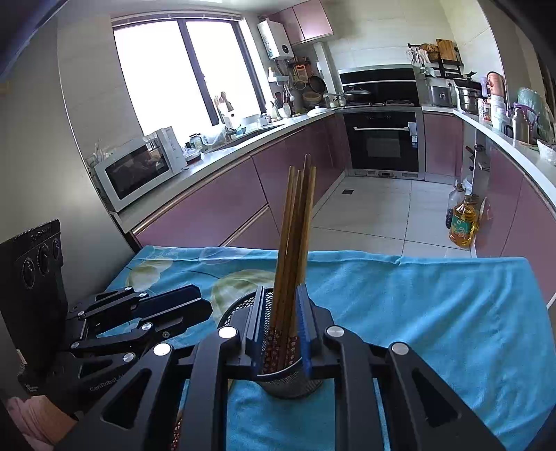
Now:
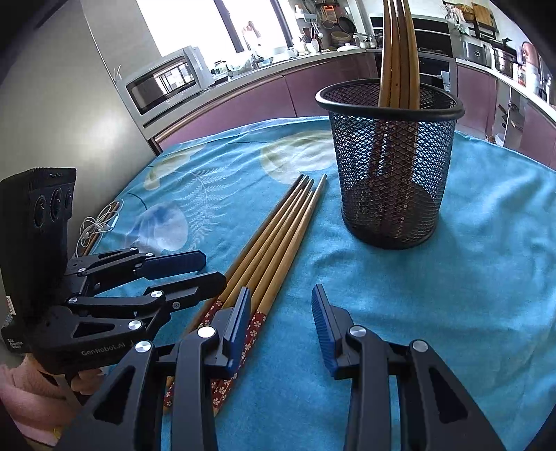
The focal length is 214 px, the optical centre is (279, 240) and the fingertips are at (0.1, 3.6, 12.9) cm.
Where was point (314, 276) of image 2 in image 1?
[236, 410]
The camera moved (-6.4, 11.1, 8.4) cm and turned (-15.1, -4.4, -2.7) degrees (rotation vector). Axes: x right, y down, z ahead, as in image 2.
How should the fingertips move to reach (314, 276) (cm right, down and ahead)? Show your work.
Match in image 1: (236, 410)
Lens distortion: too large to triangulate
Depth by eye ≈ 14.1 cm
Right of the camera = (x - centre x) × depth / focal length = (314 - 279) × 14.1 / 214 = 2.3 cm
Down from the camera = (y - centre y) × depth / focal length = (276 - 240) × 14.1 / 214 = 2.4 cm
Offset = (right, down, depth) - fingertips = (2.3, 2.4, 14.1) - (0.1, 3.6, 12.9) = (2.2, -1.2, 1.2) cm
Is that point where the fingertips would close? maybe
